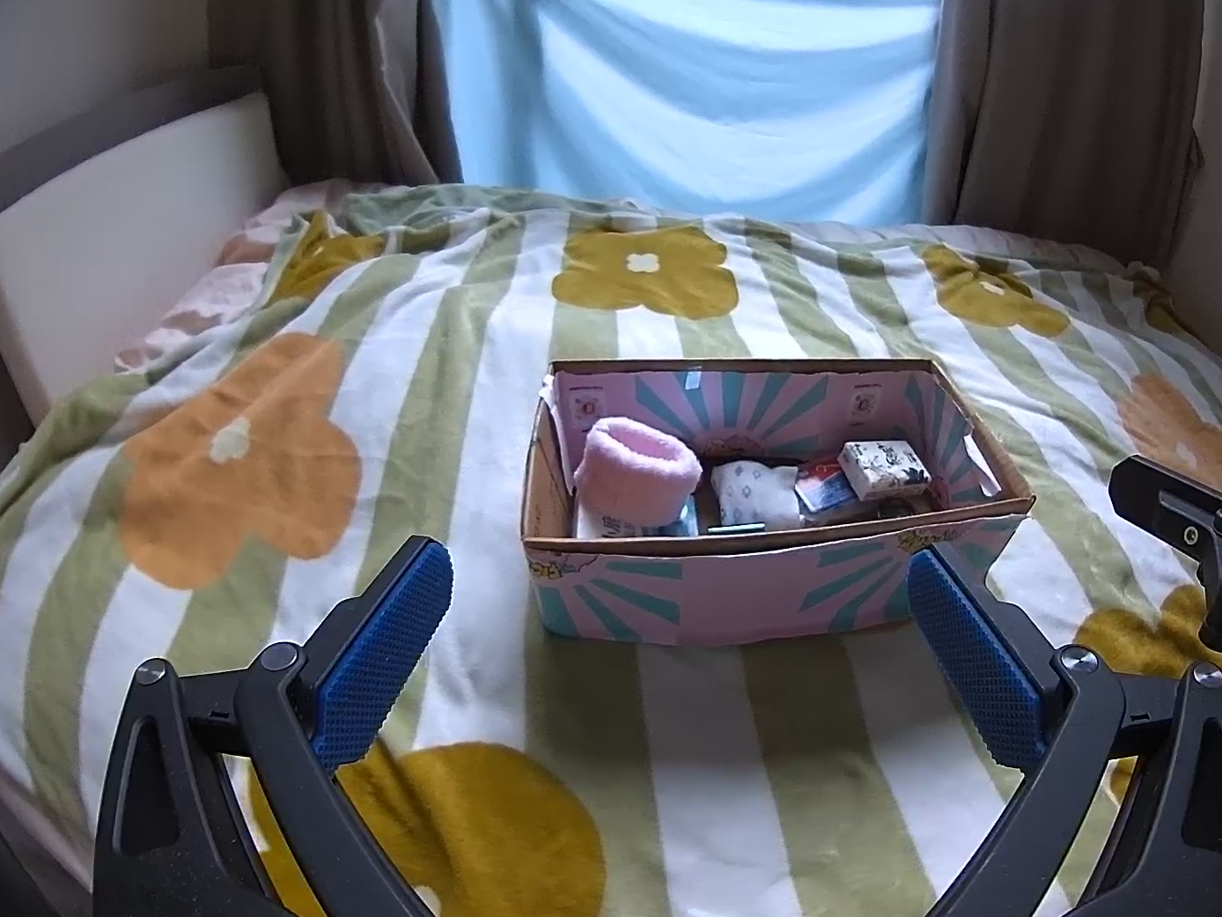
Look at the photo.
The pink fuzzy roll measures 0.075 meters across.
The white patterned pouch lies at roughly 0.384 meters from the camera.
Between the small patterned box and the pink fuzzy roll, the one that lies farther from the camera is the small patterned box.
